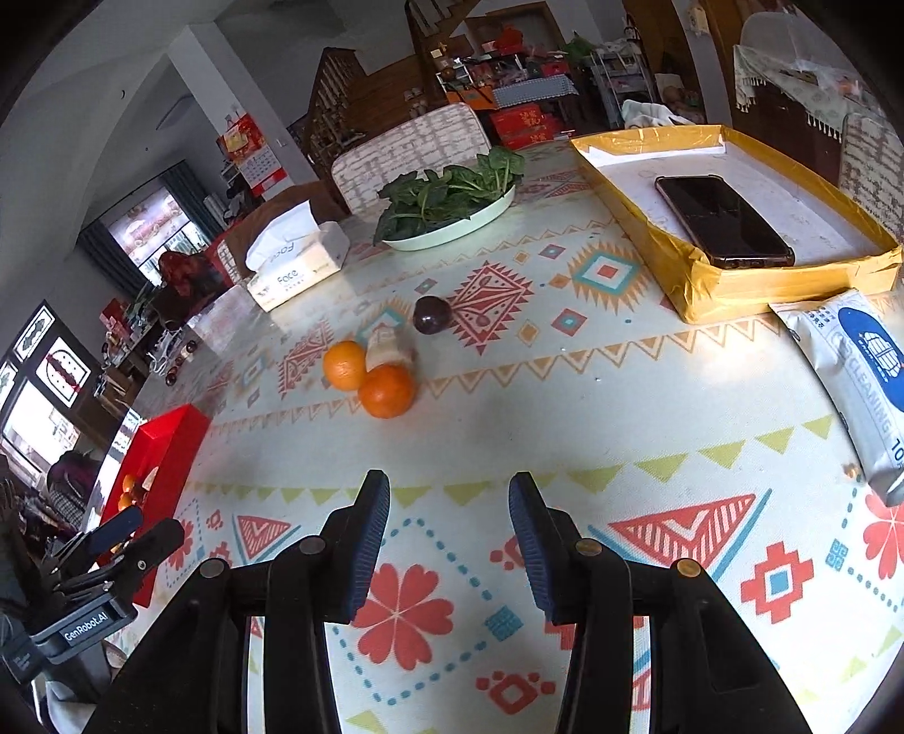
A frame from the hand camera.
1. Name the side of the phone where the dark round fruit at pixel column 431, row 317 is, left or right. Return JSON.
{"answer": "left"}
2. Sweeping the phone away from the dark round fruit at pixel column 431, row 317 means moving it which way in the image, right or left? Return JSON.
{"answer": "right"}
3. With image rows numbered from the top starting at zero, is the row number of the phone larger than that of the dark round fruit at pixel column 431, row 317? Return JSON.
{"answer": "no"}
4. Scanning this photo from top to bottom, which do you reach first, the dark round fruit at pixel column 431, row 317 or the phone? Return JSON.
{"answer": "the phone"}
